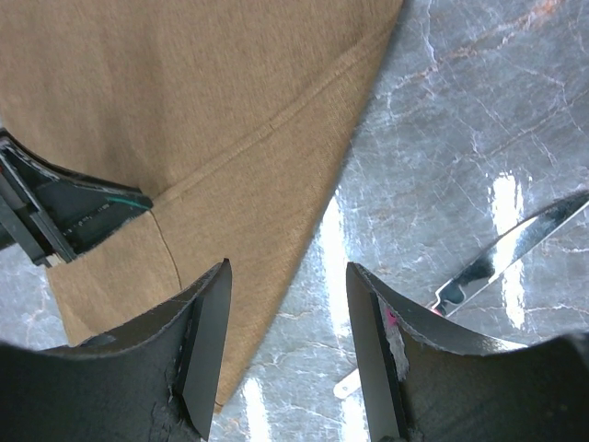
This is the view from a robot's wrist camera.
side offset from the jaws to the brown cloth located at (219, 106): left by 58 millimetres
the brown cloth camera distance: 299 millimetres
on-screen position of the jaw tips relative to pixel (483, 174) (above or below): below
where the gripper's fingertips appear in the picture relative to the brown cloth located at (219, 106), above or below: below
